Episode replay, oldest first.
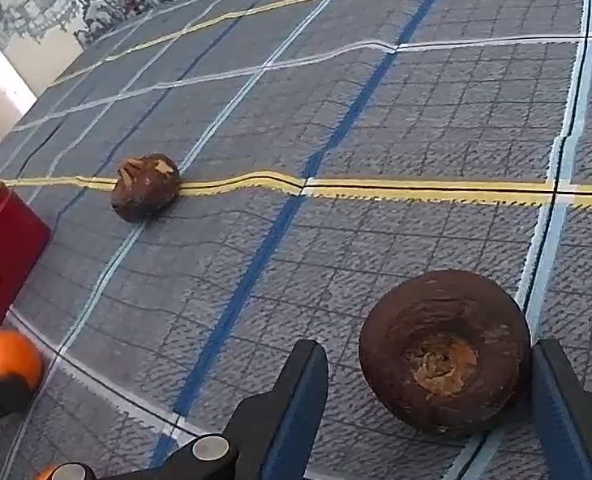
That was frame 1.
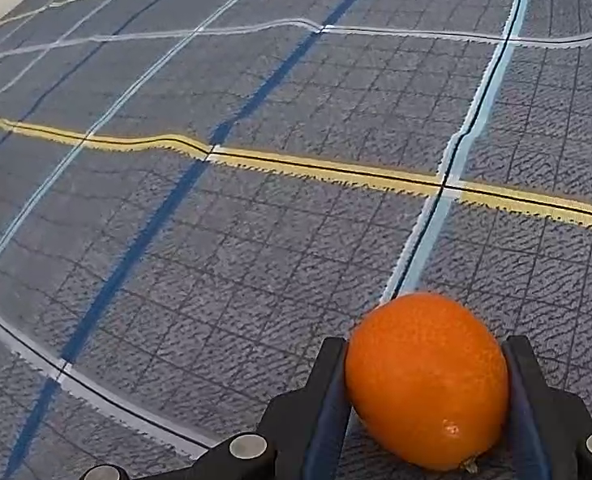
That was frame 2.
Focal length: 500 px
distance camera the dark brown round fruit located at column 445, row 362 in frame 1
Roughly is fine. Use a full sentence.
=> The camera's distance to the dark brown round fruit located at column 445, row 362 in frame 1 comes out to 4in.
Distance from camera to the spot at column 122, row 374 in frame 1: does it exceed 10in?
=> no
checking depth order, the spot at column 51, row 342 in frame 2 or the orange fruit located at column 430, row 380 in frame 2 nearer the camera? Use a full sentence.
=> Between the spot at column 51, row 342 in frame 2 and the orange fruit located at column 430, row 380 in frame 2, the one more in the foreground is the orange fruit located at column 430, row 380 in frame 2.
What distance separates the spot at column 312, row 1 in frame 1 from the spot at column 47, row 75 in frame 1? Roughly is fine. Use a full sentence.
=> A string stretched from the spot at column 312, row 1 in frame 1 to the spot at column 47, row 75 in frame 1 would measure 36in.
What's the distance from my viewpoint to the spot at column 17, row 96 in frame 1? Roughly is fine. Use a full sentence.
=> The camera sees the spot at column 17, row 96 in frame 1 at a depth of 44in.
